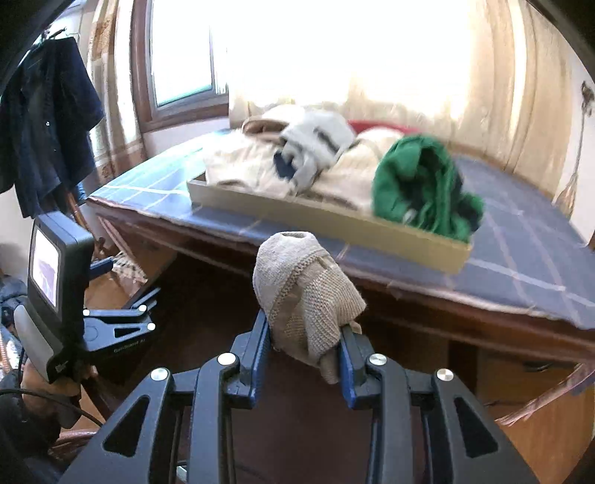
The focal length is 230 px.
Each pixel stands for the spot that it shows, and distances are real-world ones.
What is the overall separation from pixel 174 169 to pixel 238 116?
462mm

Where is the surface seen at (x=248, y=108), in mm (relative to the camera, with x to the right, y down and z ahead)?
(-189, -538, 693)

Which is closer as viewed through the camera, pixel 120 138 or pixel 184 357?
pixel 184 357

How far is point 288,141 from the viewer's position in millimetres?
260

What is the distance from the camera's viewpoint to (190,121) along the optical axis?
84.1cm

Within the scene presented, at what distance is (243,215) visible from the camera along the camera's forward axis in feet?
0.810

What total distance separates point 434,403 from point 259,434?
9.39 inches

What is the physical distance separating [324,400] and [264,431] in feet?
0.271

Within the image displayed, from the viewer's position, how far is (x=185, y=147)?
583 mm

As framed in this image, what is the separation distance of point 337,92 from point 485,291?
647 mm

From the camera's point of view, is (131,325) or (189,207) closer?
(131,325)

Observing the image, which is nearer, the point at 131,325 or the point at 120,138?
the point at 131,325

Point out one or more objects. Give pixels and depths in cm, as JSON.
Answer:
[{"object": "green garment", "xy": [417, 186], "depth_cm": 17.8}, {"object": "open dark wooden drawer", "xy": [208, 298], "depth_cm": 35.1}, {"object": "shallow cardboard tray", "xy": [335, 220], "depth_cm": 19.9}, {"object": "rolled beige underwear", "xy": [305, 294], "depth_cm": 9.0}]

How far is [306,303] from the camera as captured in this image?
89 mm

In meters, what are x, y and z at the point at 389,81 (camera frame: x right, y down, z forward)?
(0.244, -0.479, 0.458)

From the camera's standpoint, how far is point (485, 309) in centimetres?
14.8

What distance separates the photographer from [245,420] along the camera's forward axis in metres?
0.217

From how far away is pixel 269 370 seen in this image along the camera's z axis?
0.268 metres
